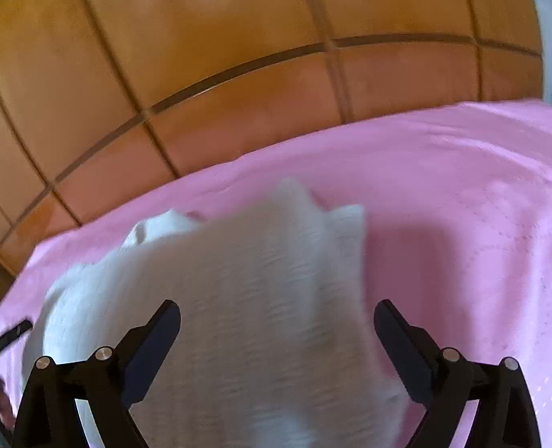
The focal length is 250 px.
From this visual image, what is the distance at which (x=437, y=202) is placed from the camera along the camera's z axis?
0.216 meters

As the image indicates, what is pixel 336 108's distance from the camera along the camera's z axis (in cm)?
43.3

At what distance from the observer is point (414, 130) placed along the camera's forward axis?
1.155 ft

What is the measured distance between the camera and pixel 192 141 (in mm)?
459

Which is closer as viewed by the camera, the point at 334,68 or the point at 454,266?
the point at 454,266

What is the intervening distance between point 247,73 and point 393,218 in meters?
0.345

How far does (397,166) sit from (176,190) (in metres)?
0.379

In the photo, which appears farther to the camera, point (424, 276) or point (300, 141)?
point (300, 141)

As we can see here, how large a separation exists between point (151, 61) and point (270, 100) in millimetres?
240

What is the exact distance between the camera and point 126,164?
1.550 ft

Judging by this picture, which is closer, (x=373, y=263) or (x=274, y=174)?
(x=373, y=263)

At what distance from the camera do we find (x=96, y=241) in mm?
421

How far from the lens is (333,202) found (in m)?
0.272

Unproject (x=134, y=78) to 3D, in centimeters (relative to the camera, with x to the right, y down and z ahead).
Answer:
(-26.2, -27.7, 35.2)

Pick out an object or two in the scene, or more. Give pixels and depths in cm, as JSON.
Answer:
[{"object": "pink bedspread", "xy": [477, 228], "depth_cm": 17.2}]

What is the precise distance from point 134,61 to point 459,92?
66.9 centimetres

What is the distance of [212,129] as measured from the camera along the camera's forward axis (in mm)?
448

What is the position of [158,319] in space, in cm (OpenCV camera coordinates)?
(-4.8, 3.8, 8.7)
